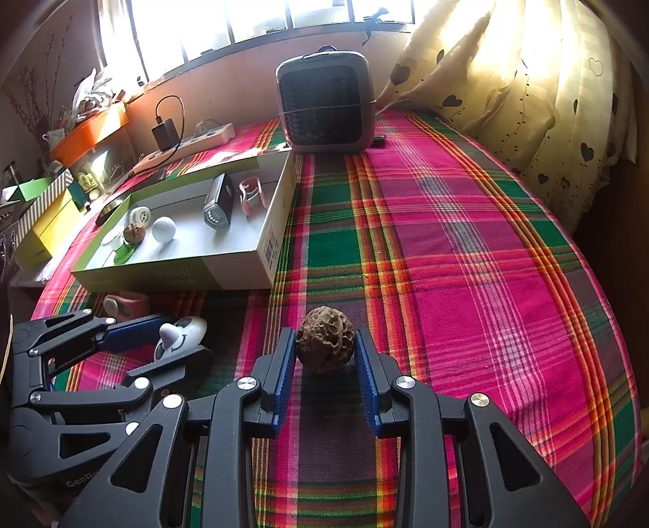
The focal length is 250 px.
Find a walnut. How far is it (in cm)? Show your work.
Pixel: (325, 334)
Edge pixels: (323, 372), (326, 306)
Size in the image = sqrt((326 - 323)**2 + (372 - 306)**2) = 66 px
True size ~ 3.1 cm
Distance from the camera = focal length * true size / size in the image = 250 * 3.1 / 66 = 11.7 cm
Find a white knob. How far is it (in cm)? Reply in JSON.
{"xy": [170, 332], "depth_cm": 12.1}
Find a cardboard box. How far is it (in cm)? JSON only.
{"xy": [237, 257], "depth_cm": 14.0}
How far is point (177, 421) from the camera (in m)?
0.056
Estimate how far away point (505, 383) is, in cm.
9.8
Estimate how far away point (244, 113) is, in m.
0.504
